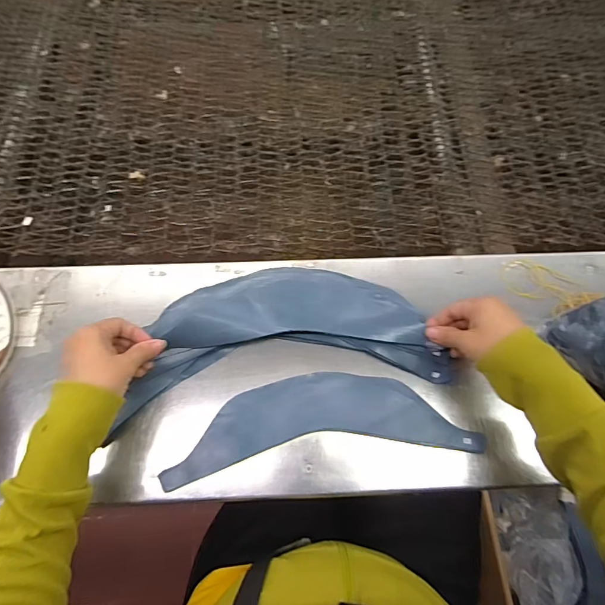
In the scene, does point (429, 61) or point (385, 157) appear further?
point (429, 61)

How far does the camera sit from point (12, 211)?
1.747ft

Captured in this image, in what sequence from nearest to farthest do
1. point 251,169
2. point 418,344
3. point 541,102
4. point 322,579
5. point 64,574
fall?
point 64,574 → point 322,579 → point 418,344 → point 251,169 → point 541,102

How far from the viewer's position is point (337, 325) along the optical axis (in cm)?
42.9

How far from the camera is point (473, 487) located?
0.419 metres

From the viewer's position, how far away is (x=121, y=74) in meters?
0.638

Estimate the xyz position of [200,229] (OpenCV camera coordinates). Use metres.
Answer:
(-0.136, -0.096, 0.537)

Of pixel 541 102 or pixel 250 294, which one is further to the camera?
pixel 541 102

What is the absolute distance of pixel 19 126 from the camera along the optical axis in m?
0.586

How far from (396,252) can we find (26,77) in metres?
0.623

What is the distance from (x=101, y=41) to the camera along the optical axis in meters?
0.660

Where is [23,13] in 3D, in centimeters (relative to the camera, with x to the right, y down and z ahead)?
(-46.3, -47.9, 67.1)

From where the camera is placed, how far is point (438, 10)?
0.708 m

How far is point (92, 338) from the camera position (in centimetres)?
34.9

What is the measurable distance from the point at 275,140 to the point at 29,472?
513 millimetres

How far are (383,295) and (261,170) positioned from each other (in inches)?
10.52

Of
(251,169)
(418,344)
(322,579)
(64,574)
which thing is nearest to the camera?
(64,574)

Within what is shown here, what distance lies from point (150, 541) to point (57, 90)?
104.6 cm

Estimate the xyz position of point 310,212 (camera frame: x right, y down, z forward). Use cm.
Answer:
(1.0, -12.2, 55.4)

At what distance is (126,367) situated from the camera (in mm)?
366

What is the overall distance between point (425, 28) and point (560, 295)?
19.91 inches

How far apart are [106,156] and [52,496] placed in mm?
466

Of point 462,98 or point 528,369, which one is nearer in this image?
point 528,369
